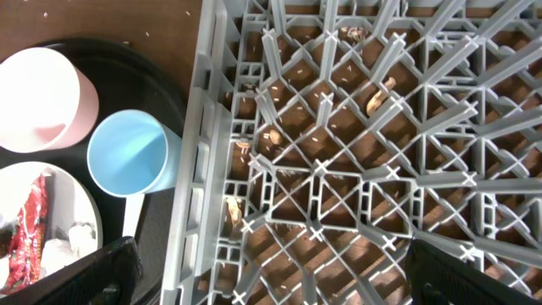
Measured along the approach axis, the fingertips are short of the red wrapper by 7 inches.
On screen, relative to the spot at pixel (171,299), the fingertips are higher.
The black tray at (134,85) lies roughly 13 inches from the fingertips.
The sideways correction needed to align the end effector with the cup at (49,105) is 11 inches to the left.
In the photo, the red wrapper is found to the left of the gripper.
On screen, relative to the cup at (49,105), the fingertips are lower.
